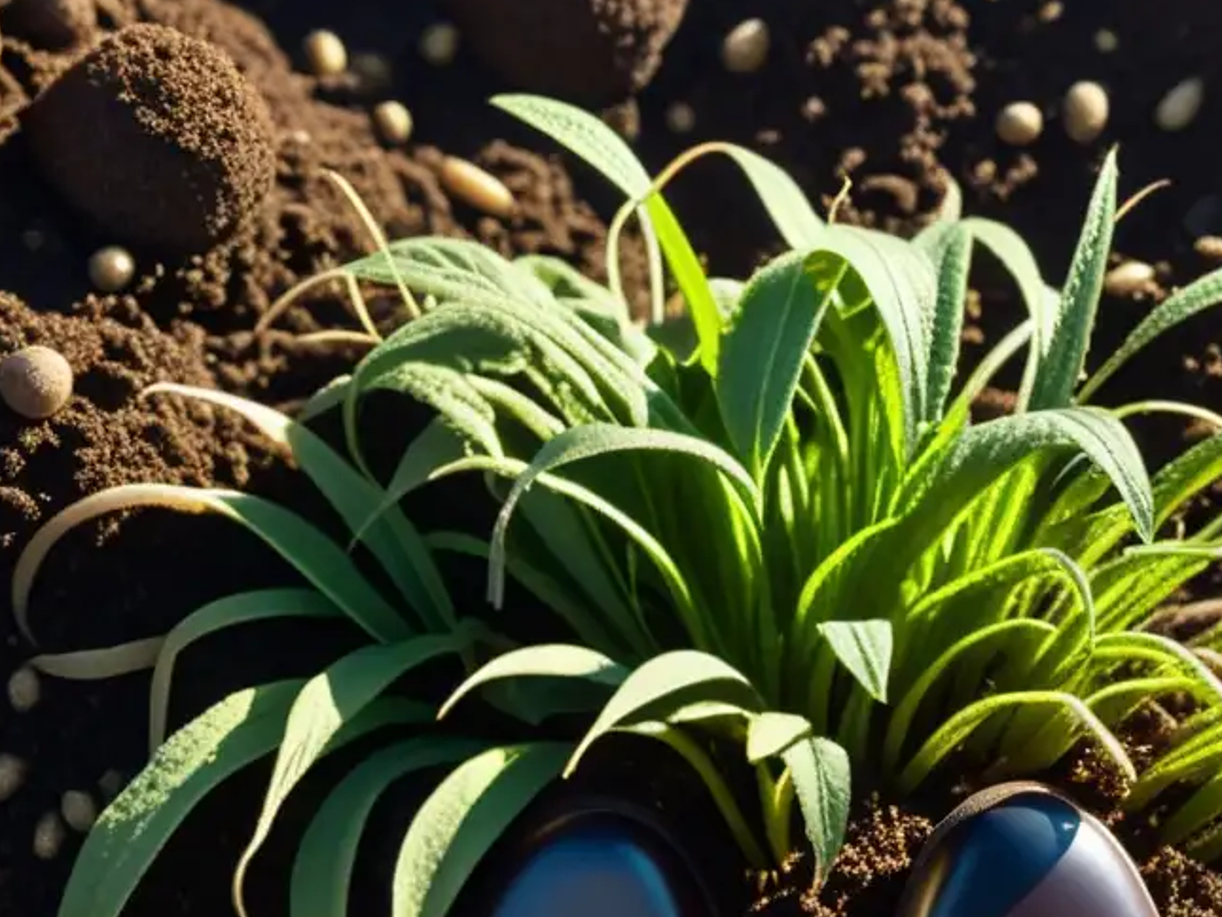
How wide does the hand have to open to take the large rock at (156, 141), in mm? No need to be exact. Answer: 78 millimetres
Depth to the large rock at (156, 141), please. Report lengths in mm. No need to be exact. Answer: 881 millimetres
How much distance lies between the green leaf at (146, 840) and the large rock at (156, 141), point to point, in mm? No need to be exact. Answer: 234 millimetres
